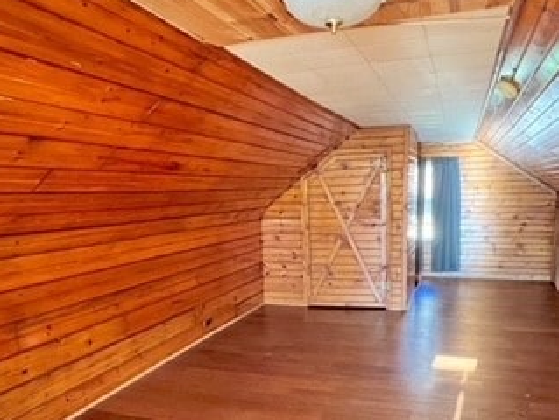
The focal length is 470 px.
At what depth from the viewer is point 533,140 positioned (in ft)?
12.3

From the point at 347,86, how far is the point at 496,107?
115 centimetres

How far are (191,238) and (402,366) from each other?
2131mm

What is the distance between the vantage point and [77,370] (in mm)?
3014

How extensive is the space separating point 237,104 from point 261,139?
776 mm

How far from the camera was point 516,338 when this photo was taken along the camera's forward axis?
13.3ft

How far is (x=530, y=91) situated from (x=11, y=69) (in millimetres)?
2311

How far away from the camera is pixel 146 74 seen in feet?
6.79

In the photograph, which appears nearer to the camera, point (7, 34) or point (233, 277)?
point (7, 34)

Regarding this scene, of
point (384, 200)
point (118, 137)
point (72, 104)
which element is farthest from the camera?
point (384, 200)

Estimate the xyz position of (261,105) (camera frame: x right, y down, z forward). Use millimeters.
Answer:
(-90, -610, 3048)

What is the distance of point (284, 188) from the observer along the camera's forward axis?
18.0ft

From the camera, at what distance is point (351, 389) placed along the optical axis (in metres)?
3.13

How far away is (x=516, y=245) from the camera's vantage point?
6781 mm

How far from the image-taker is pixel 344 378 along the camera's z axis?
3.33 m

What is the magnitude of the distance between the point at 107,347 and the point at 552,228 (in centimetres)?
608

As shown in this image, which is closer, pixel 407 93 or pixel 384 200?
pixel 407 93

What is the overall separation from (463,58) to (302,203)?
10.9 ft

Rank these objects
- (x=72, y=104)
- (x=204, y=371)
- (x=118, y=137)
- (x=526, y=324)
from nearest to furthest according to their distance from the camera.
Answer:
(x=72, y=104) → (x=118, y=137) → (x=204, y=371) → (x=526, y=324)

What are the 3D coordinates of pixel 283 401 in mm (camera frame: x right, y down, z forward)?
(29, 1288, 3001)

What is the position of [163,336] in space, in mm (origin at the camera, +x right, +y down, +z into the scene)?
(-939, 1067, 3864)

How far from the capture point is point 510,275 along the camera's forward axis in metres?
6.83

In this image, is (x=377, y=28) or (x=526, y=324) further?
(x=526, y=324)
